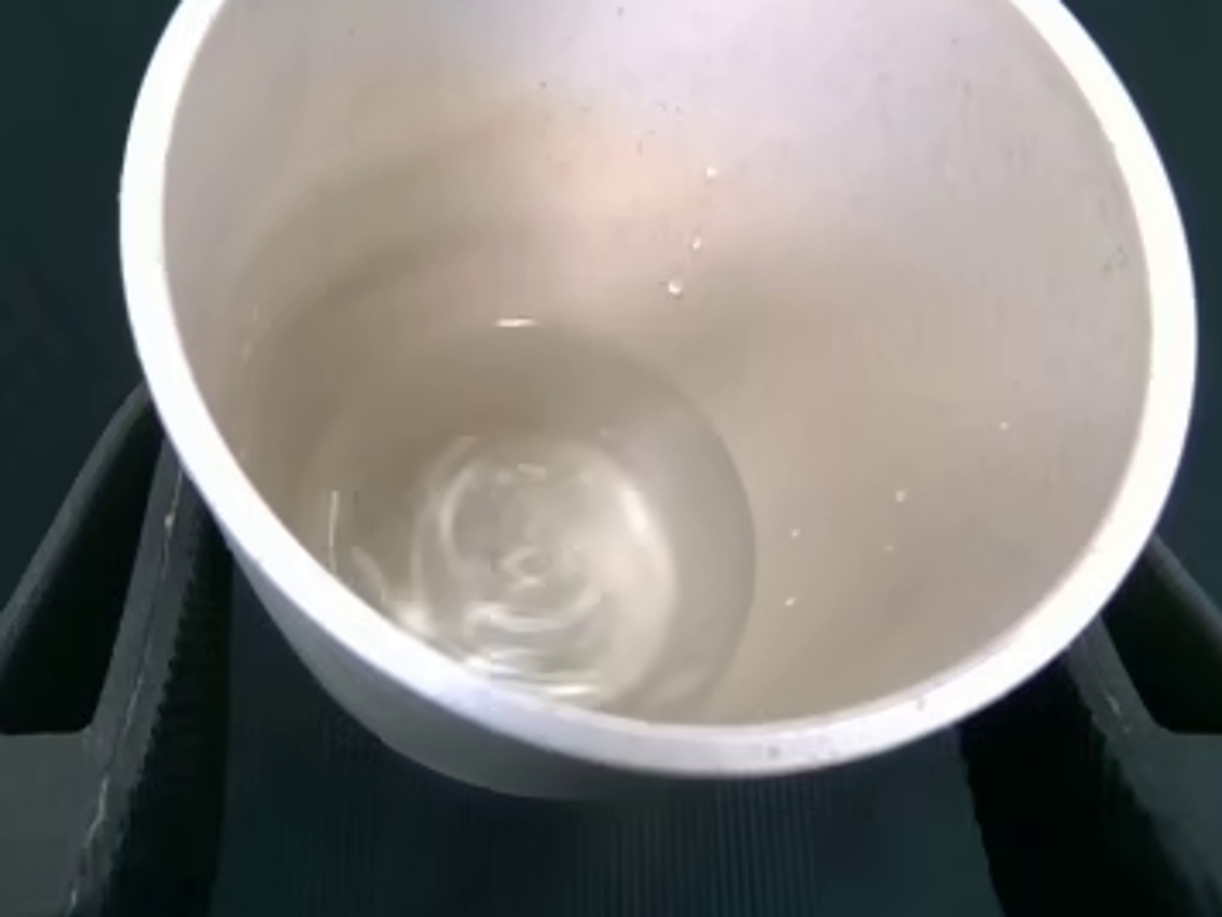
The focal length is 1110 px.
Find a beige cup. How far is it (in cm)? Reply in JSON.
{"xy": [664, 279], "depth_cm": 12.9}
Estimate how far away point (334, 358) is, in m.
0.130
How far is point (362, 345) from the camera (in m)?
0.133
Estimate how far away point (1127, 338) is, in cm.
7.7
